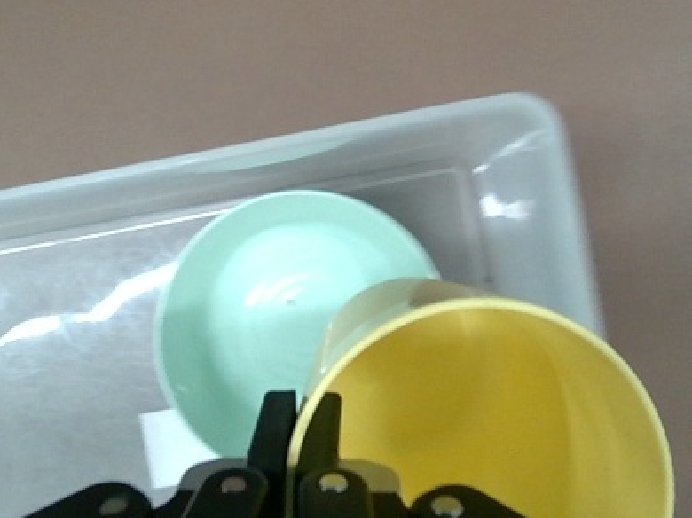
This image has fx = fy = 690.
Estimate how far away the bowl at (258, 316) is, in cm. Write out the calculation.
Actual size ~ 11.7 cm
Edges: (166, 394), (371, 206)
Size in the image = sqrt((371 - 166)**2 + (394 - 206)**2) = 278 px
Distance from the camera = focal length * actual size / size in the image = 690 * 11.7 / 278 = 29.0 cm
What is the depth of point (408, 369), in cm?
21.0
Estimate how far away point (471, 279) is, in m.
0.325
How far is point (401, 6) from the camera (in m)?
0.331
